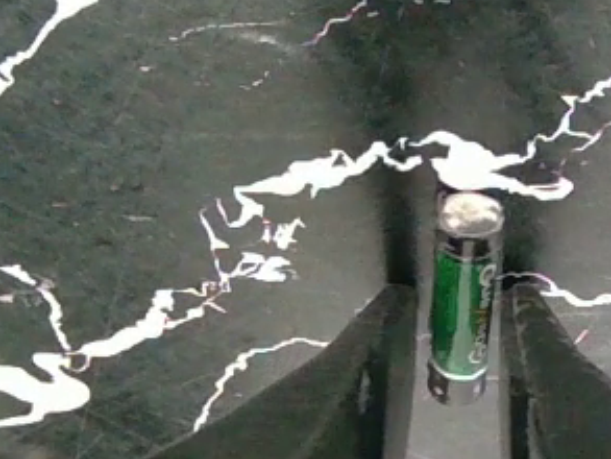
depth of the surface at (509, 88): 5 inches
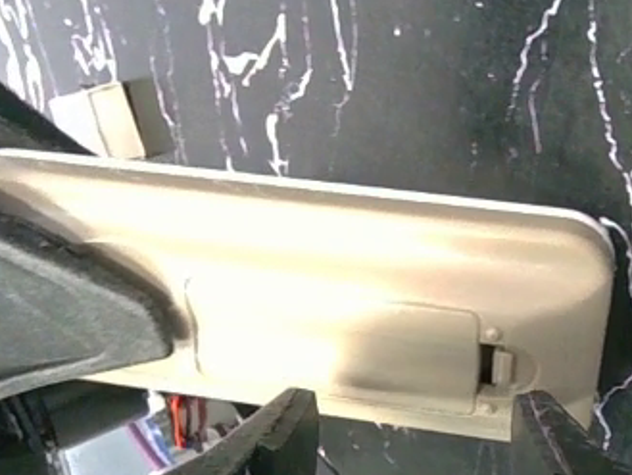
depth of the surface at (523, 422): 5 inches
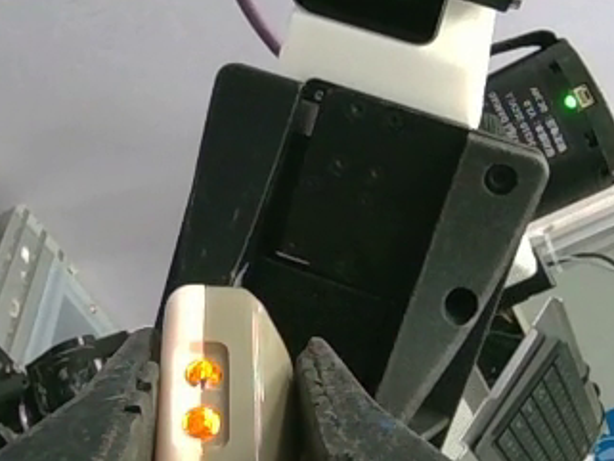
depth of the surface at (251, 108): 8 inches
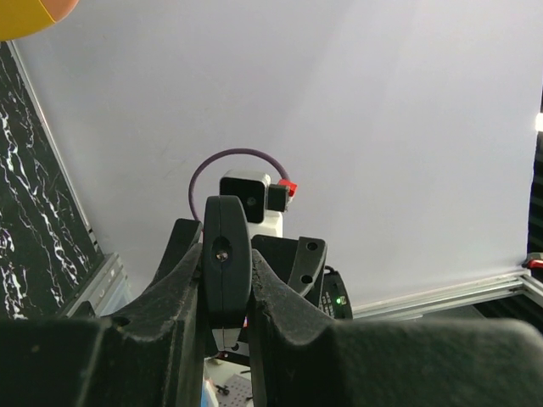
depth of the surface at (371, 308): 36 inches
